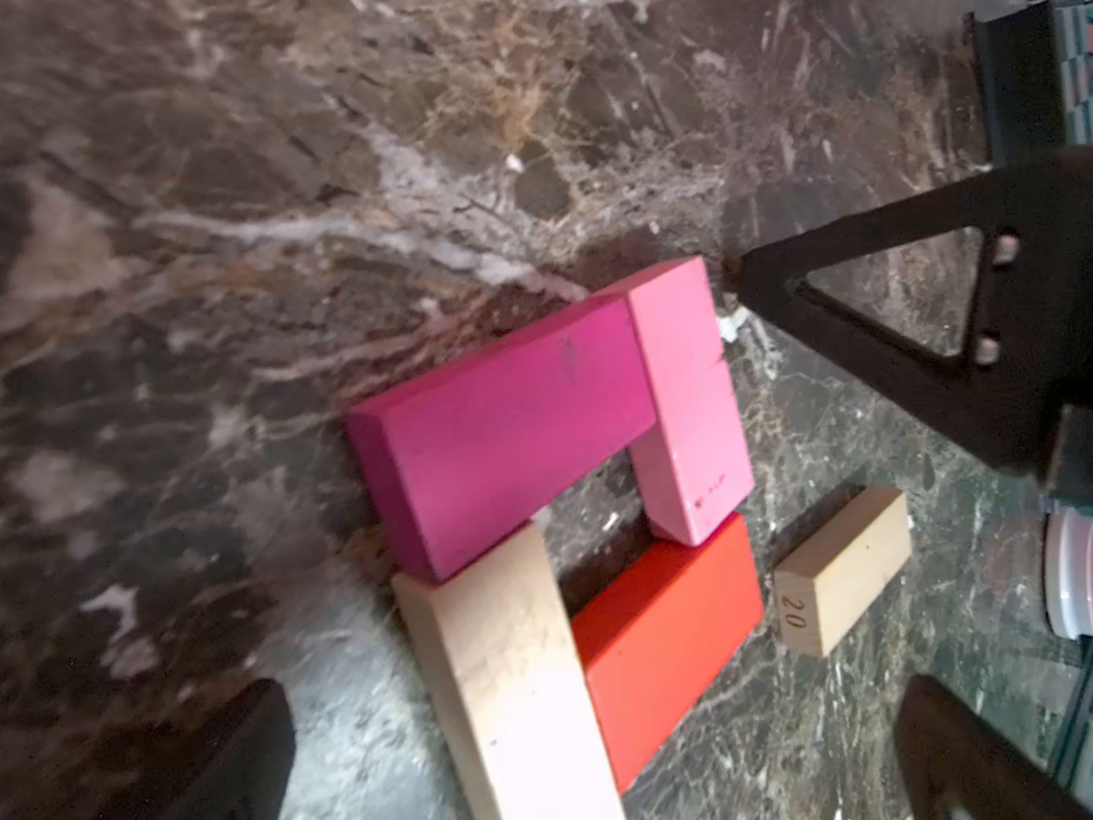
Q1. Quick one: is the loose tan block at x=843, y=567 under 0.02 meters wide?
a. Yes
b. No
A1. b. No

